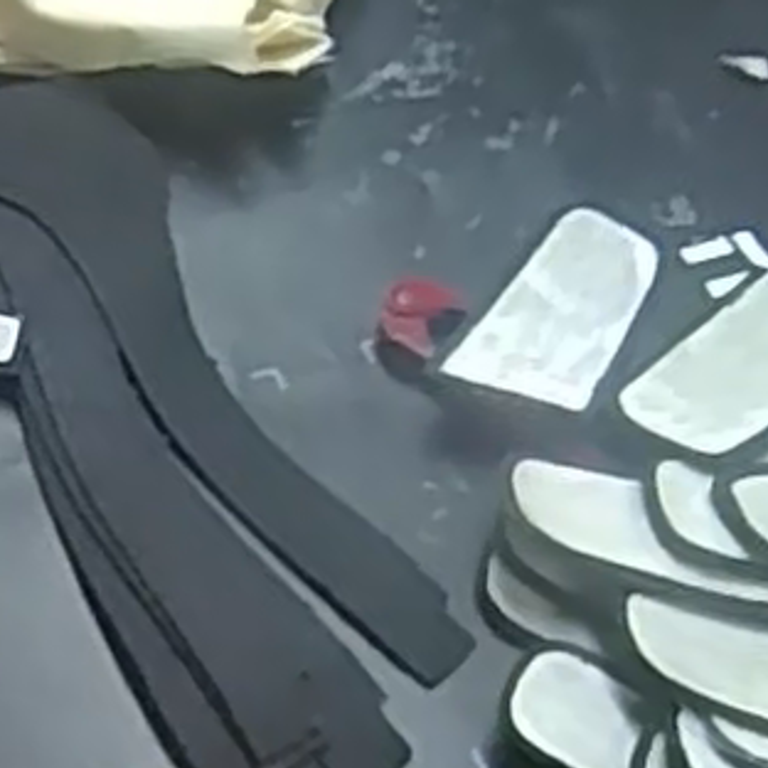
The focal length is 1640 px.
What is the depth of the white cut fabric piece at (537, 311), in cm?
35.2
